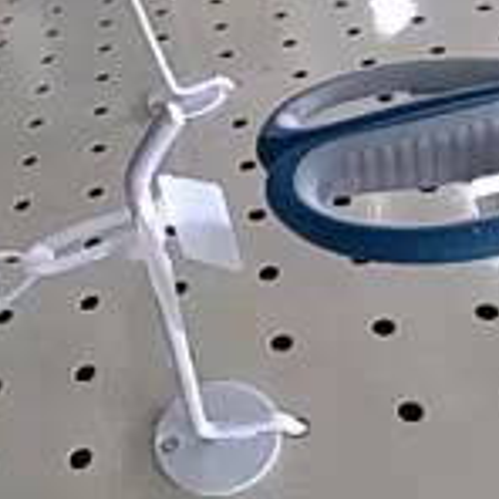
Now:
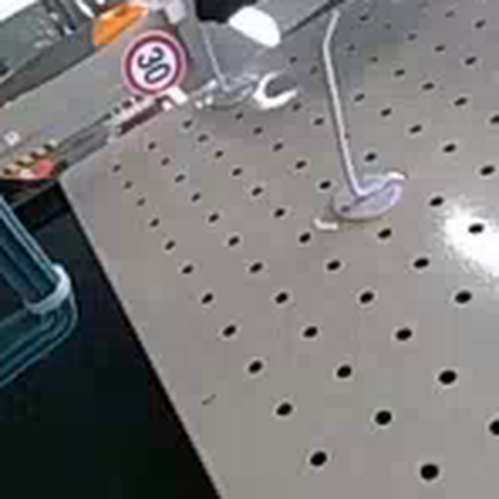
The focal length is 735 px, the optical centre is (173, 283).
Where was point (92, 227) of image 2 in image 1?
out of view
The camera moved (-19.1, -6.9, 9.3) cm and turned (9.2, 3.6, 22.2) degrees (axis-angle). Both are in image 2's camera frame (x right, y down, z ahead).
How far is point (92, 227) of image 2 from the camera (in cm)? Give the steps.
In image 1: out of view, so can't triangulate
Estimated depth ≈ 46.5 cm
